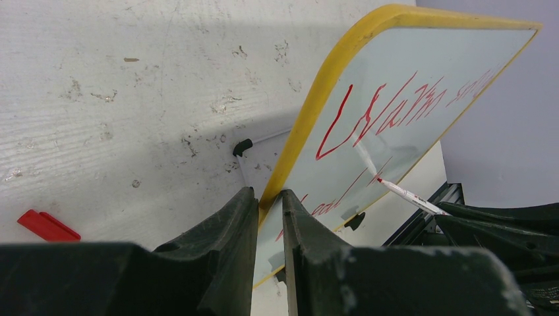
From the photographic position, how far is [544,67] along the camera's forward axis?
632 millimetres

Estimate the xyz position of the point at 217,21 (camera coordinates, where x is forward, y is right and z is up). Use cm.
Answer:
(30.6, -6.6, 15.2)

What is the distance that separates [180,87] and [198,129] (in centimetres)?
4.3

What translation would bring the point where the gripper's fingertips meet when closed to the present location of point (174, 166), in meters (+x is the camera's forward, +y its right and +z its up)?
(0.117, -0.092, 0.012)

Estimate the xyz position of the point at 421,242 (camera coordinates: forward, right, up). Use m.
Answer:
(0.592, 0.300, -0.169)

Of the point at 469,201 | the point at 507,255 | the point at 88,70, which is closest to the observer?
the point at 88,70

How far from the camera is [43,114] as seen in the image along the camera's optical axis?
20.4 centimetres

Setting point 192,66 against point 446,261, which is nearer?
point 446,261

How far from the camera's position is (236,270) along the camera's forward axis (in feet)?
0.271

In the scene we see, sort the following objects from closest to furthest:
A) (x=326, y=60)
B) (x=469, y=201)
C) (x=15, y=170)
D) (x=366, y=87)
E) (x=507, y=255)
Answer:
(x=326, y=60), (x=366, y=87), (x=15, y=170), (x=507, y=255), (x=469, y=201)

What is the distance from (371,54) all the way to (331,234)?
0.067 metres

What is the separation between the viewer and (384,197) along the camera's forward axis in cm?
51.9

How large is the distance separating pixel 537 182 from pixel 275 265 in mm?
765

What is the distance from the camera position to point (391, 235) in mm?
531

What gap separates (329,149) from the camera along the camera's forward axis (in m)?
0.147

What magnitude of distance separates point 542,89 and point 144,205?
847 millimetres

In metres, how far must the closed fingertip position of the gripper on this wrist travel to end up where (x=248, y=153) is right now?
0.179

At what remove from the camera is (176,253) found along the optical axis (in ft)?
0.222

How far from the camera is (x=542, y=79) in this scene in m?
0.640

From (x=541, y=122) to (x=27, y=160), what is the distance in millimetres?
920

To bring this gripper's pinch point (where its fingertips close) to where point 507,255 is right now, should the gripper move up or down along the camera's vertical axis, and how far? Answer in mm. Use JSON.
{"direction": "down", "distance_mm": 77}

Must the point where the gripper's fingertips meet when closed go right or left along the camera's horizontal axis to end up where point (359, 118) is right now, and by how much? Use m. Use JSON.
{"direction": "right", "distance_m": 0.046}

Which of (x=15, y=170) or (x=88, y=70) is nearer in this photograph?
(x=15, y=170)

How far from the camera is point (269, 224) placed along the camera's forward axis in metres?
0.170

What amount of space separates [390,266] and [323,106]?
8.6cm

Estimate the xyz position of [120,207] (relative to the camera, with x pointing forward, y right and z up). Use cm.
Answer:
(23.4, -13.0, -3.8)

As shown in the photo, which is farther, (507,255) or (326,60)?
(507,255)
